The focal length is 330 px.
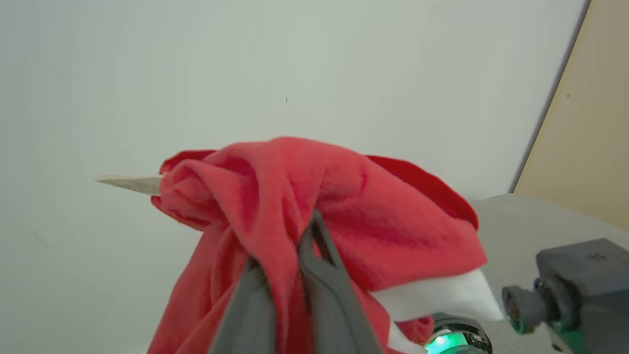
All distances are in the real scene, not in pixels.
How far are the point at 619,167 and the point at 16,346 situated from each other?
5.499 ft

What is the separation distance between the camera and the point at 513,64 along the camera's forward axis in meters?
1.214

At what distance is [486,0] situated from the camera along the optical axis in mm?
962

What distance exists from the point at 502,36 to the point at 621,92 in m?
0.446

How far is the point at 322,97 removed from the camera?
2.319ft

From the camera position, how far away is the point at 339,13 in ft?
2.167

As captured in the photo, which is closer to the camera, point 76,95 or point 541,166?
point 76,95

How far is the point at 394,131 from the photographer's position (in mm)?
904

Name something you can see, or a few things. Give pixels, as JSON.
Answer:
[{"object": "red clothing", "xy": [284, 191]}]

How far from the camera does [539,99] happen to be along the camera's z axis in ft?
4.839

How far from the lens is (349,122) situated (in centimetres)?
78.4

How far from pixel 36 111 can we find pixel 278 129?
394 mm

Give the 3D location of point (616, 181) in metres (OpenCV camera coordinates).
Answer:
(1.023, 0.014, 1.159)

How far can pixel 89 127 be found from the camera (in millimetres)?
440

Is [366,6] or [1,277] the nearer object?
[1,277]

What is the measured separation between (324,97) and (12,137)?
53.8cm

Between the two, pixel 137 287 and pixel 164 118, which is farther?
pixel 137 287

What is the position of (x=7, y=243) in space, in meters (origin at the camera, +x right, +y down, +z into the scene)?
(-0.434, 0.094, 0.411)
